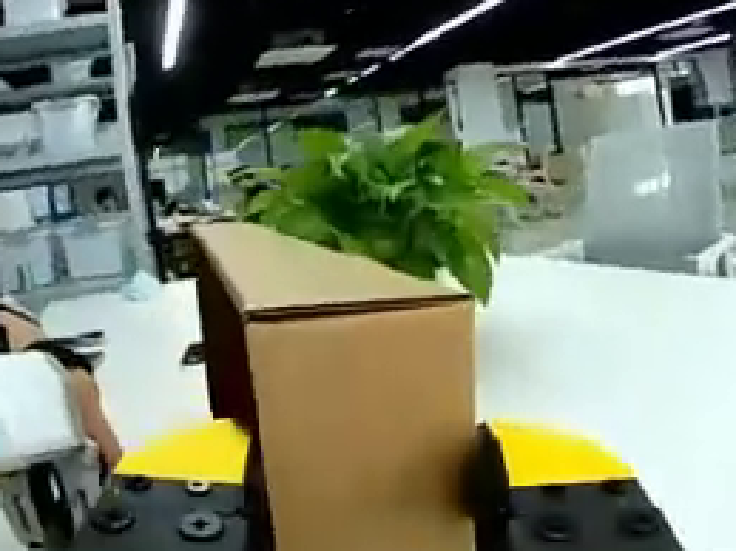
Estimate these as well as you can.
The point at (137, 427) has a depth from the camera of 72.0 cm.
Relative to the camera, the point at (507, 66) sits at a depth of 523.3 cm.
The camera is separated from the point at (342, 512) by 10.4 cm.
The range from the camera to the point at (544, 347) is 80.9 cm.
In this photo, of the point at (271, 387) and the point at (390, 55), the more distant one is the point at (390, 55).
Between the point at (137, 427) and the point at (507, 66), the distance is 523.5 cm.
